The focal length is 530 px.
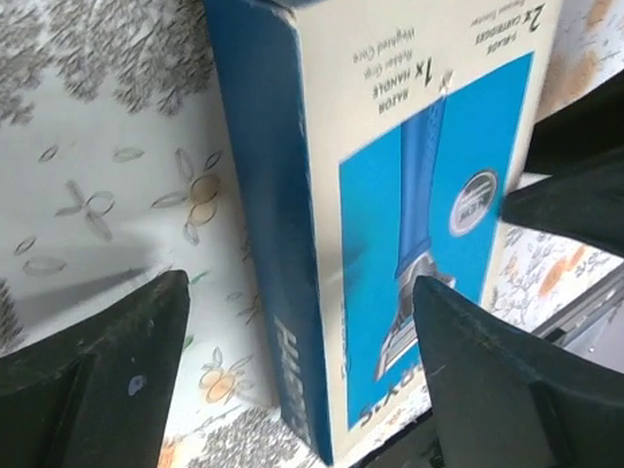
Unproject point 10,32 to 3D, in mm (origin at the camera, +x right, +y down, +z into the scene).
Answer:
(-61, -40, 103)

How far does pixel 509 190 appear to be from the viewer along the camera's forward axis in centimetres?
21.3

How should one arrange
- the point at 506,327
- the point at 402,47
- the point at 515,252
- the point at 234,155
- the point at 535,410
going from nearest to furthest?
the point at 535,410 → the point at 506,327 → the point at 402,47 → the point at 234,155 → the point at 515,252

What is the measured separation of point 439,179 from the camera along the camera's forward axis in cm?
17.1

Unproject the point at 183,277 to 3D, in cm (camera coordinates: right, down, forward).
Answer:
(-3.6, 1.2, 14.7)

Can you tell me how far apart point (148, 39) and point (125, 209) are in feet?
0.15

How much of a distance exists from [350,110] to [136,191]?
2.41 inches

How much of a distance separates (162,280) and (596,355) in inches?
30.46

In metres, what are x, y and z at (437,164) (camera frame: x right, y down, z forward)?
(0.039, -0.022, 0.165)

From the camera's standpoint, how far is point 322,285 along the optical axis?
0.15 m

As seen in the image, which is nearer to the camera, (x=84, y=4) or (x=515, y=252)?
(x=84, y=4)

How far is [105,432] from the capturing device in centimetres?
9.1

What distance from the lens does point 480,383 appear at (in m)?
0.10

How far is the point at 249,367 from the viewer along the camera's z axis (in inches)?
8.47

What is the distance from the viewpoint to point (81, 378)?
0.266 ft

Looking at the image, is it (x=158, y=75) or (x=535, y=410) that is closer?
(x=535, y=410)

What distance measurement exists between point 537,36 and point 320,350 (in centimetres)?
12.3

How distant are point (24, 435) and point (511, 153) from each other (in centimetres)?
18.2

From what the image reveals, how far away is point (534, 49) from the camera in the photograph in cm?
17.1

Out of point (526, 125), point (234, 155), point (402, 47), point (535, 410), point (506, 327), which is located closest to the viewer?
point (535, 410)

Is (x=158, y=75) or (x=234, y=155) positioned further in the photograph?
(x=234, y=155)

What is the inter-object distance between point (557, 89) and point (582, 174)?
0.11m

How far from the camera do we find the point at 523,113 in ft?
0.62
